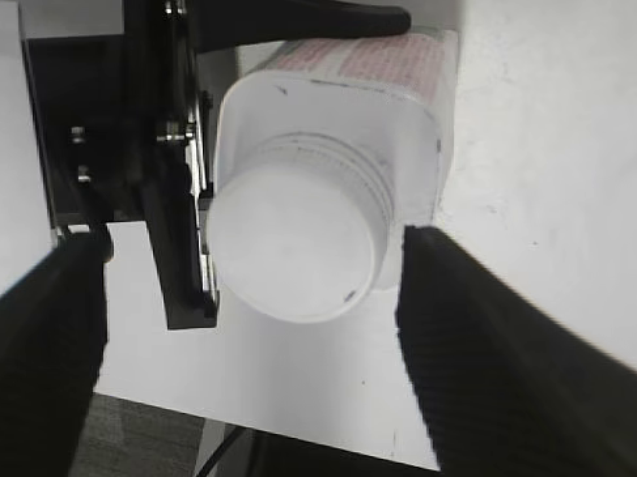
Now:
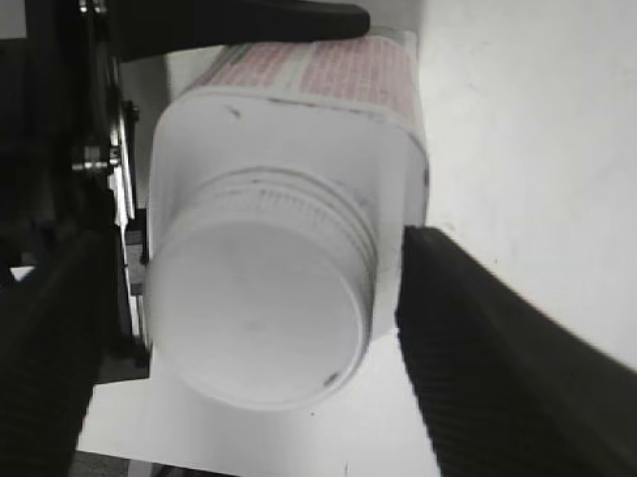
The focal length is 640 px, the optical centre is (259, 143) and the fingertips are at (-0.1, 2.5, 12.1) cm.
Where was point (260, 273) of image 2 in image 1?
[295, 209]
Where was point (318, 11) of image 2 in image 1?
[364, 11]
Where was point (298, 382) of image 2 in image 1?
[324, 298]
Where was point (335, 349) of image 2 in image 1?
[353, 271]
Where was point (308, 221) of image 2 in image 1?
[334, 172]
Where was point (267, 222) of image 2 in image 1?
[301, 171]
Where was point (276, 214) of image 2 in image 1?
[309, 165]
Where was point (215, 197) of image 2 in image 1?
[262, 152]
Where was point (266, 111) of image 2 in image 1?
[307, 89]
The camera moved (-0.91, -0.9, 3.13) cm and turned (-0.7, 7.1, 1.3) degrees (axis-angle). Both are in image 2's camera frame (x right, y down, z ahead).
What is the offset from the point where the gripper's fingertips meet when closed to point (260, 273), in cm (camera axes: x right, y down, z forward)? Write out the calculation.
Same point in image 1: (295, 209)
Lens distortion: small
Without the rotation = (295, 209) rotated by (0.7, -7.1, -1.3) degrees = (217, 201)
Shift in y = 201 − 273 = -72 px
Pixels from centre = 201 − 143 = 58 px
Depth = (focal length × move down − pixels from centre × move ahead) ÷ shift = (640 × (-0.9) − 58 × 3.13) ÷ (-72) = (-576 − 181.54) ÷ (-72) = -757.54 ÷ (-72) = 10.5 cm
Right of the camera = (x − centre x) × depth ÷ focal length = (260 − 259) × 10.5 ÷ 640 = 0.0 cm
Down from the camera = (y − centre y) × depth ÷ focal length = (273 − 143) × 10.5 ÷ 640 = 2.1 cm
Offset = (right, down, depth) − fingertips = (0.0, 2.1, 10.5) − (-0.1, 2.5, 12.1) = (0.1, -0.4, -1.6) cm
Between the fingers? maybe
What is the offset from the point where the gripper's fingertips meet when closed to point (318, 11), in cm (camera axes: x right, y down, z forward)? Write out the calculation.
Same point in image 1: (364, 11)
Lens distortion: small
Without the rotation = (364, 11) rotated by (0.7, -7.1, -1.3) degrees = (281, 3)
Shift in x = 281 − 318 = -37 px
Pixels from centre = 281 − 259 = 22 px
Depth = (focal length × move right − pixels from centre × move ahead) ÷ shift = (640 × (-0.91) − 22 × 3.13) ÷ (-37) = (-582.4 − 68.86) ÷ (-37) = -651.26 ÷ (-37) = 17.6 cm
Right of the camera = (x − centre x) × depth ÷ focal length = (318 − 259) × 17.6 ÷ 640 = 1.6 cm
Down from the camera = (y − centre y) × depth ÷ focal length = (11 − 143) × 17.6 ÷ 640 = -3.6 cm
Offset = (right, down, depth) − fingertips = (1.6, -3.6, 17.6) − (-0.1, 2.5, 12.1) = (1.7, -6.1, 5.5) cm
Between the fingers? no
